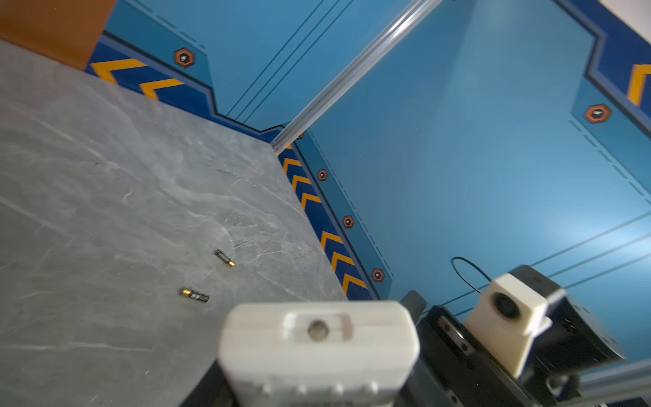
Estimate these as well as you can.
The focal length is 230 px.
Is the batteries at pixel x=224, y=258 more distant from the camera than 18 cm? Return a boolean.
True
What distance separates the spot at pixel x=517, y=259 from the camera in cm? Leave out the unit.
60.5
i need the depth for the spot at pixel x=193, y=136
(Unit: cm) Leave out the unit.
57.7
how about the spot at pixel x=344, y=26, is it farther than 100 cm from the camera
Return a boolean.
False
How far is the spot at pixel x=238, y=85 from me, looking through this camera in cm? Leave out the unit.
65.8
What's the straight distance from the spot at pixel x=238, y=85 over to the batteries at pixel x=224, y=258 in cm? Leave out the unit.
46.7
